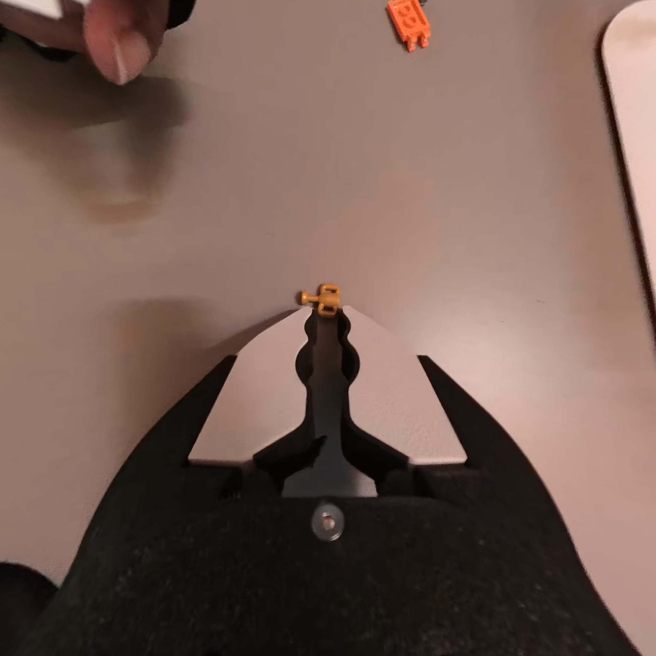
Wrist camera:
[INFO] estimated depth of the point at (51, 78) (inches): 6.2
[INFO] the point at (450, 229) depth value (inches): 6.0
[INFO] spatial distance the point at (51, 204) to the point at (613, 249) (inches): 12.3
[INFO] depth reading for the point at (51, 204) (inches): 6.0
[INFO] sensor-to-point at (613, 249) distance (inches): 6.0
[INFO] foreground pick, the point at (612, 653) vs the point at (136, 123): point at (612, 653)
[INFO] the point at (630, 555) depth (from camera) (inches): 5.6
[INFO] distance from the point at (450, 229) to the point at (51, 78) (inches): 9.6
